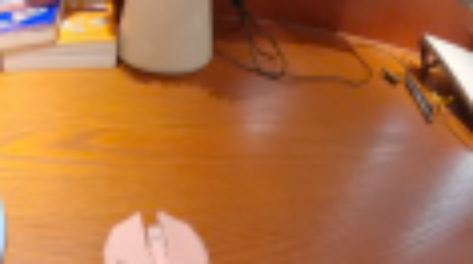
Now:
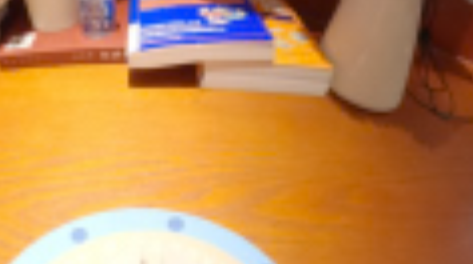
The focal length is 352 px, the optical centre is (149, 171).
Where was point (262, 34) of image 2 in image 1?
[49, 21]
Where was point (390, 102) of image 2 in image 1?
[185, 64]
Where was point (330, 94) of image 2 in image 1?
[120, 63]
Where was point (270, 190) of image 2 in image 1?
[18, 135]
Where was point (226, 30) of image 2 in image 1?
[21, 23]
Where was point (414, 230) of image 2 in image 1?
[165, 165]
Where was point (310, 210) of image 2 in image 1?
[46, 148]
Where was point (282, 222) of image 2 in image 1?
[16, 156]
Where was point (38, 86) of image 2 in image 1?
out of view
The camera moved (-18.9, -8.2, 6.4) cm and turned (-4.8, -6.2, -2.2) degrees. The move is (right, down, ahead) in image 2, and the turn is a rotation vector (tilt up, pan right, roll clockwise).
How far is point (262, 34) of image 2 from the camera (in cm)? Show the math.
Match in image 1: (49, 21)
Lens distortion: too large to triangulate
Estimated depth ~ 32.0 cm
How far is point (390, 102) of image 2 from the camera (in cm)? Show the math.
Match in image 1: (185, 64)
Lens distortion: too large to triangulate
Estimated depth ~ 32.8 cm
